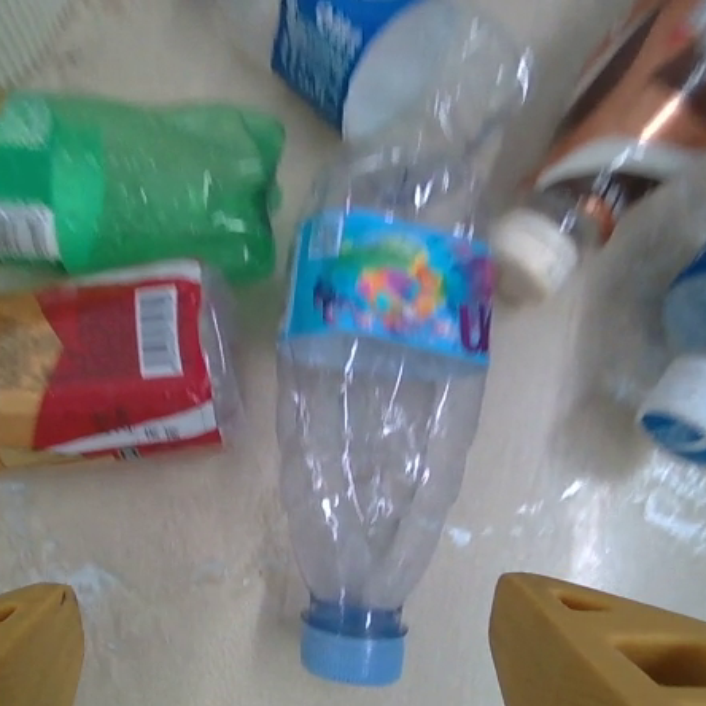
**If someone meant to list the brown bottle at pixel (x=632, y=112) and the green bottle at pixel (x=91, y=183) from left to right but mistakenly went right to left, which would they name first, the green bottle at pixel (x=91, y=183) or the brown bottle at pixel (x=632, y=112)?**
the brown bottle

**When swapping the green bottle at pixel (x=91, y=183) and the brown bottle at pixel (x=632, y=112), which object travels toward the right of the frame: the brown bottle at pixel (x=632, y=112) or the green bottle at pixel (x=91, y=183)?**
the green bottle

